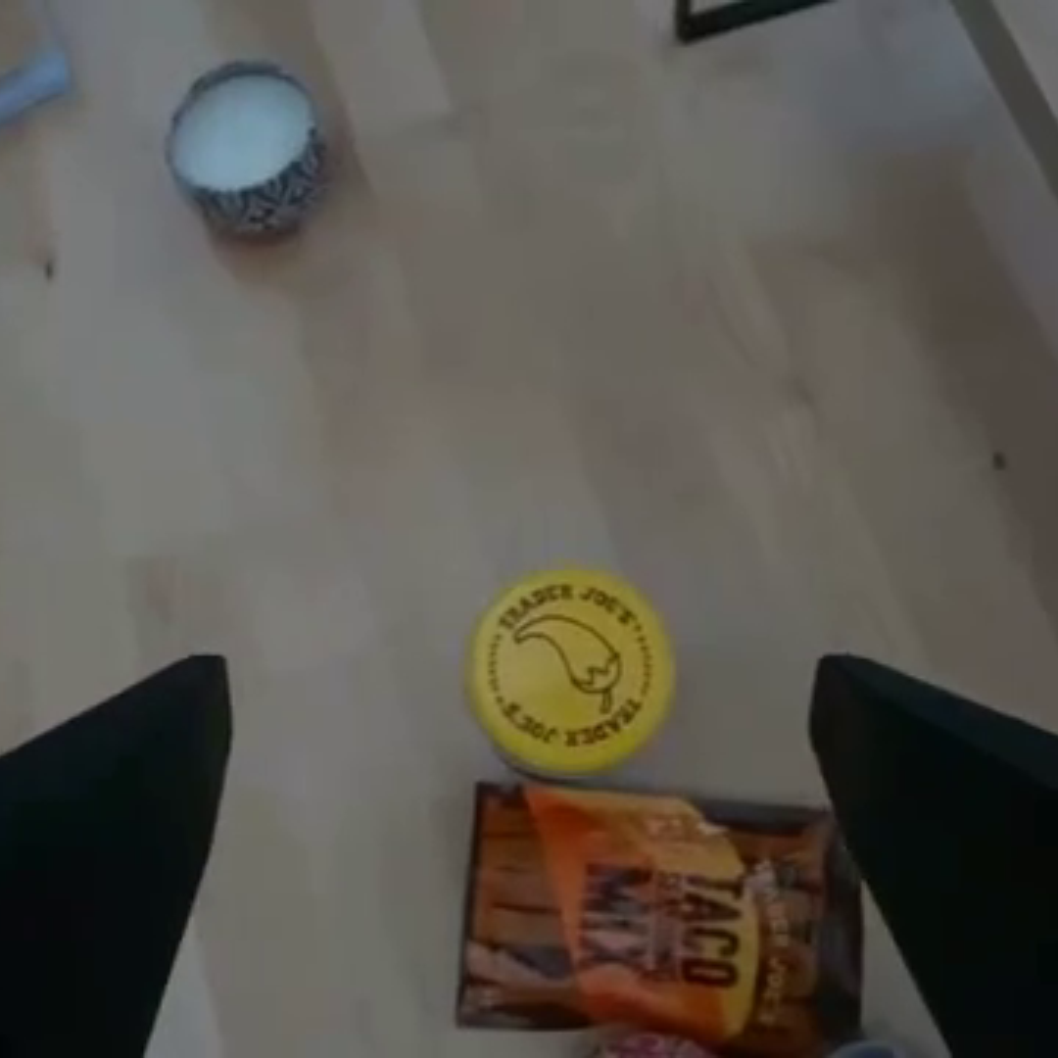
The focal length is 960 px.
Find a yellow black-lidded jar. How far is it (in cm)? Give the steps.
Pixel: (571, 671)
Endpoints: (468, 673), (674, 673)
Span in pixels = 674 - 468 = 206 px
Physical span ≈ 4.7 cm
Distance from the camera = focal length × physical span / span in pixels = 960 × 4.7 / 206 = 21.9 cm
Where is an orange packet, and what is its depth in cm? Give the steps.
Pixel: (662, 909)
Endpoints: (466, 909), (861, 941)
Span in pixels = √((861 - 466)² + (941 - 909)²) = 396 px
Physical span ≈ 12.5 cm
Distance from the camera = focal length × physical span / span in pixels = 960 × 12.5 / 396 = 30.3 cm
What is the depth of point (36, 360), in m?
0.379
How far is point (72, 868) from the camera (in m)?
0.070
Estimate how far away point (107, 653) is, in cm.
34.4
